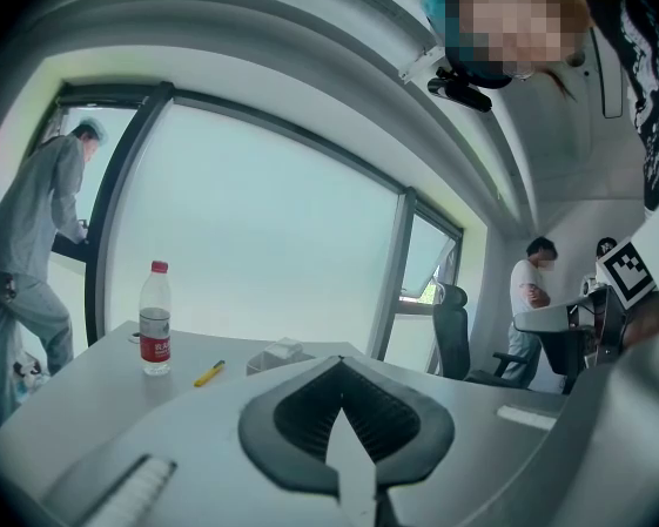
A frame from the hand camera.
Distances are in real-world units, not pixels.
Checking: how far is the spot at pixel (421, 306) from the spot at pixel (377, 137)?
Around 1.275 meters, point to point.
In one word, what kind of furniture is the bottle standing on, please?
Table
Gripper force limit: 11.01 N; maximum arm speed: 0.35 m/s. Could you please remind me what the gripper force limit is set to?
It is 11.01 N.
Estimate the true distance between the spot near (282, 348) and the spot at pixel (246, 183).
Somewhere around 0.813 meters.
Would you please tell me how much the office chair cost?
I'm sorry, but I can't tell the chair's price from the photo.
Straight-line distance, the spot at pixel (387, 193) to the spot at pixel (395, 333)?
~1.122 meters
When you look at this photo, can you tell me which of the two, the spot near (282, 348) or the spot at pixel (395, 333), is positioned farther away from the camera that took it?
That would be the spot at pixel (395, 333).
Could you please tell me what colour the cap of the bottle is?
The bottle's cap is red.
